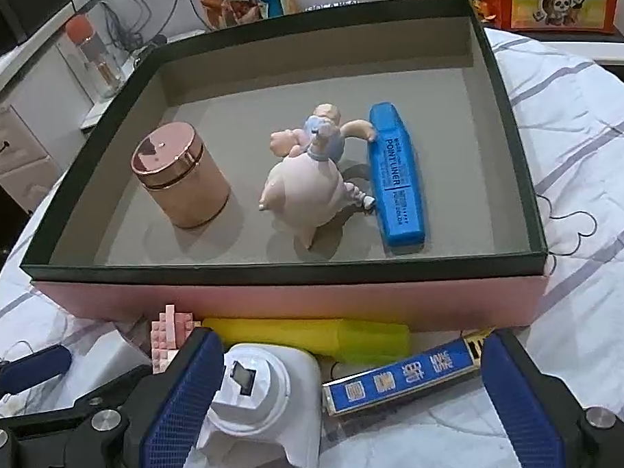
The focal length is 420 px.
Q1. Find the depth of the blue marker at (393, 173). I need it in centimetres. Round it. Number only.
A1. 24

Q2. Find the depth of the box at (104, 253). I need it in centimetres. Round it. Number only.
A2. 27

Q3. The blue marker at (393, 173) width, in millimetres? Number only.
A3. 26

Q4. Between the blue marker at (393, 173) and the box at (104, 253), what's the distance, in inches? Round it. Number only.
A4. 8

